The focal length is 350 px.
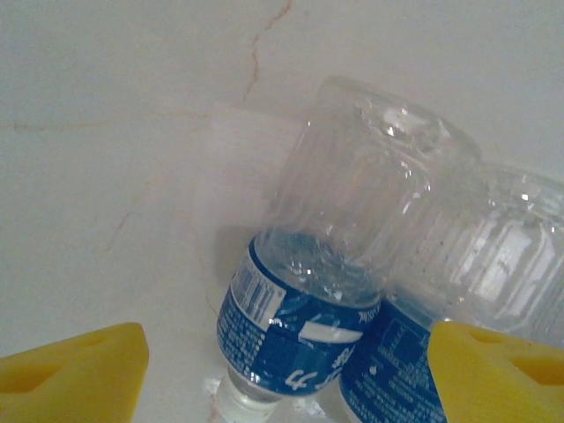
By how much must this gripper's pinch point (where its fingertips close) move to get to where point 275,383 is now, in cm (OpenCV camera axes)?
(-0.4, 3.1, 3.9)

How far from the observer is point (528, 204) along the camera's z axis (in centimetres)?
18.2

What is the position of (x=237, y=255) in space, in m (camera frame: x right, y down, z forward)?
(-0.024, 0.024, 0.186)

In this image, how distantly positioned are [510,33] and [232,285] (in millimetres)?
188

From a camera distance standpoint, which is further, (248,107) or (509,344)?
(248,107)

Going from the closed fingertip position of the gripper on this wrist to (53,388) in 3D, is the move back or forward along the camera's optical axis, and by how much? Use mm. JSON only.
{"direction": "back", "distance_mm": 33}

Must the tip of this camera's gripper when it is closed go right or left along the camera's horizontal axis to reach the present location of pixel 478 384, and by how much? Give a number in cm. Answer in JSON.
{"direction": "right", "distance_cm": 3.9}

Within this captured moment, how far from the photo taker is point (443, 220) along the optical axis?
0.600 feet

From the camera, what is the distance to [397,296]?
152 millimetres

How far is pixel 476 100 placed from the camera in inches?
7.06

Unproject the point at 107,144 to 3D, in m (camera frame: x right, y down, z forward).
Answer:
(-0.094, -0.035, 0.184)

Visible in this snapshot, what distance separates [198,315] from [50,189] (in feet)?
0.347

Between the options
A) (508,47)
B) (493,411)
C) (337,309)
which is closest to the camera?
(493,411)

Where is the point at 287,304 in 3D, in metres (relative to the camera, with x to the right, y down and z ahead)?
(0.002, 0.033, 0.122)

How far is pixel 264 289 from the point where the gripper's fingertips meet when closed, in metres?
0.032

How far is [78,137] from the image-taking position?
0.184 m

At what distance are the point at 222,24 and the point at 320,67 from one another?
0.183 feet

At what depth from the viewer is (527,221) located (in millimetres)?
182

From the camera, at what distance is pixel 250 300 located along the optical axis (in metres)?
0.128

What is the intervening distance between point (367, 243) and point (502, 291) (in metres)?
0.077

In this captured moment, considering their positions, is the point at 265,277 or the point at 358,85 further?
the point at 358,85

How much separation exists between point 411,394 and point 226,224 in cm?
11.4

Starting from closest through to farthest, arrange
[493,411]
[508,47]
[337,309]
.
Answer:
[493,411]
[337,309]
[508,47]

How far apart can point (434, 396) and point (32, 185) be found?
0.217 m

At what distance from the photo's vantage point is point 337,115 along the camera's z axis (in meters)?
0.181

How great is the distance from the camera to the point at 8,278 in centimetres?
19.0
